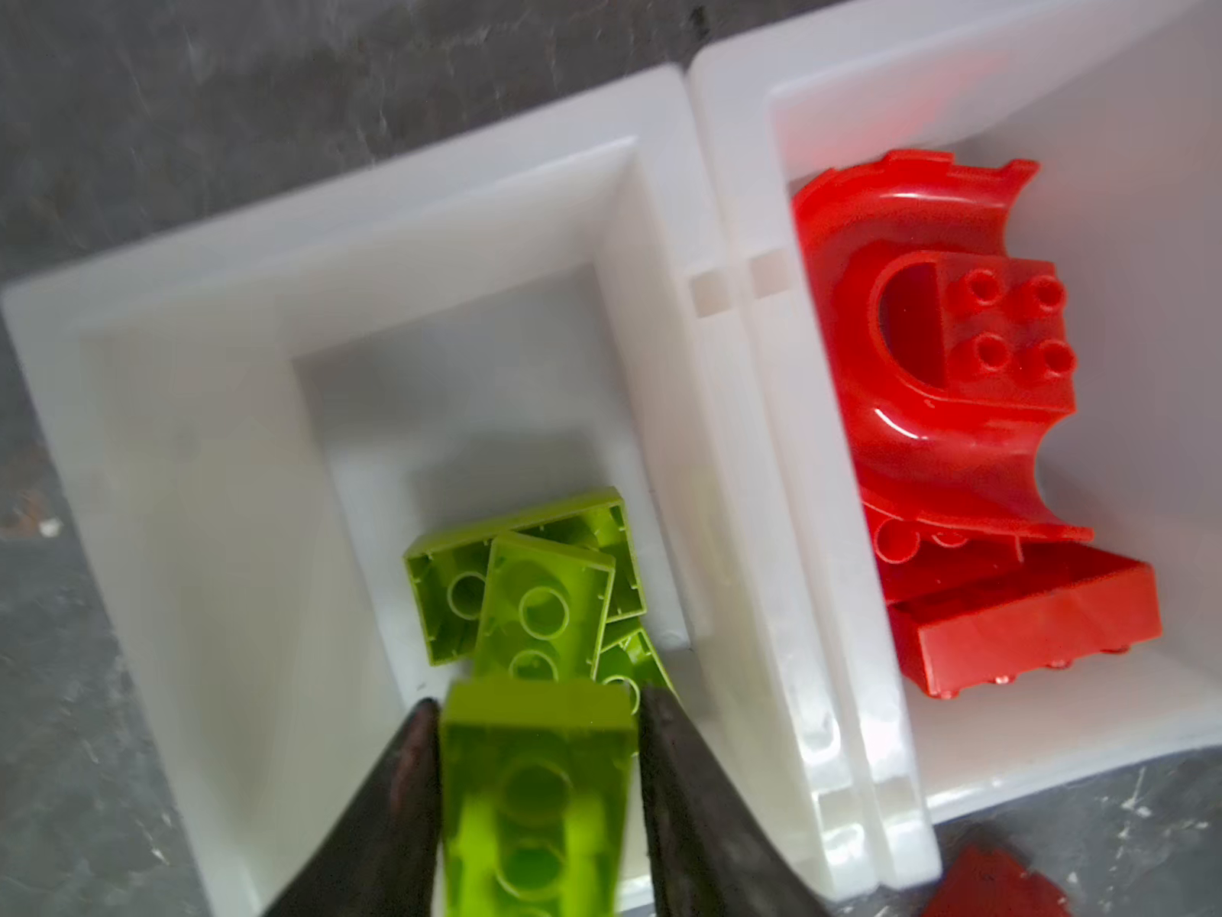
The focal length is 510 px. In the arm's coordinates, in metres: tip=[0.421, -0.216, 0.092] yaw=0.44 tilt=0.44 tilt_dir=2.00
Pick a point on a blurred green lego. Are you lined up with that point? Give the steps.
Blurred green lego: pixel (537, 795)
Where the gripper would land: (543, 730)
Error right in the picture ~ -0.001 m
Error up in the picture ~ -0.002 m
Picture right, in the arm's axes = (cos(yaw), sin(yaw)) = (cos(0.44), sin(0.44)) = (0.905, 0.426)
Picture up, in the arm's axes = (-sin(yaw), cos(yaw)) = (-0.426, 0.905)
Move = error right * picture right + error up * picture up = -0.001 * (0.905, 0.426) + (-0.002) * (-0.426, 0.905) = (0.000, -0.002) m
New position = tip + move = (0.421, -0.216) + (0.000, -0.002) = (0.421, -0.218) m
Length of the move = sqrt(0.000**2 + (-0.002)**2) = 0.002 m
Lined up (within 0.02 m)? 0.002 < 0.02, so yes
